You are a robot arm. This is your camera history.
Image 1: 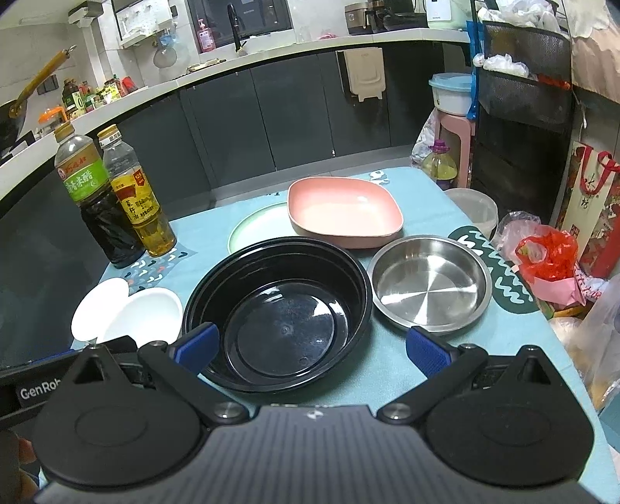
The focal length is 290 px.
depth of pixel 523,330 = 20.5 centimeters.
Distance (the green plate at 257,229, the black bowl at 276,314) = 15.0 centimeters.
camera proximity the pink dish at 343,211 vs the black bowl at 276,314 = The black bowl.
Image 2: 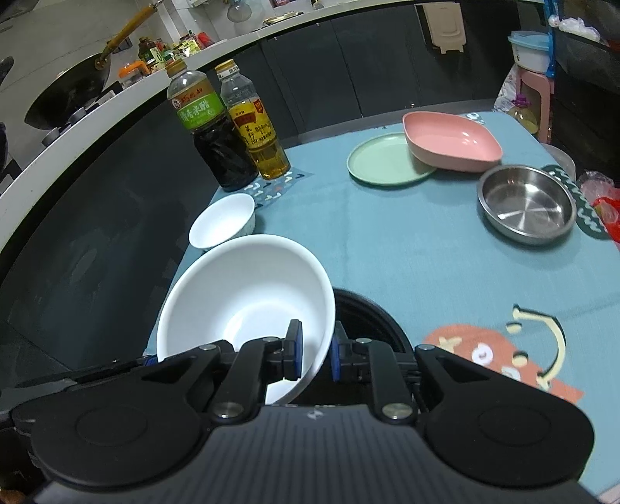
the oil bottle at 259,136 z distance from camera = 40.7 centimeters.
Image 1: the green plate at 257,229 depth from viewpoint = 38.7 centimeters.
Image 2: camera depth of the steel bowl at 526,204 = 25.7 centimeters.
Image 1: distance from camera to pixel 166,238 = 39.7 centimeters.
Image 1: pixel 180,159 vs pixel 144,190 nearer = Pixel 144,190.
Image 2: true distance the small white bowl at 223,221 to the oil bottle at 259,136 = 14.2 centimeters.
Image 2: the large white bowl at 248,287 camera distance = 17.4 centimeters.
